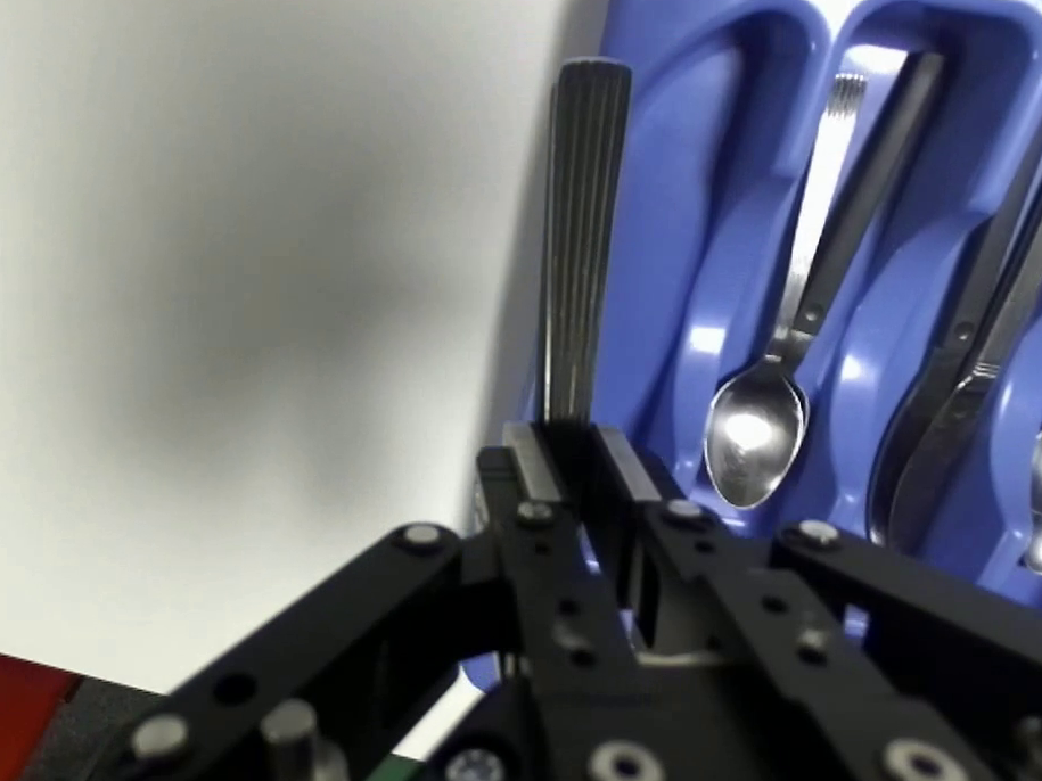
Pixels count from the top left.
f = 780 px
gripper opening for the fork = 1.3 centimeters
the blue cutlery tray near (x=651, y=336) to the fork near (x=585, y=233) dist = 21.9 centimeters
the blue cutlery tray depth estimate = 35.8 centimeters
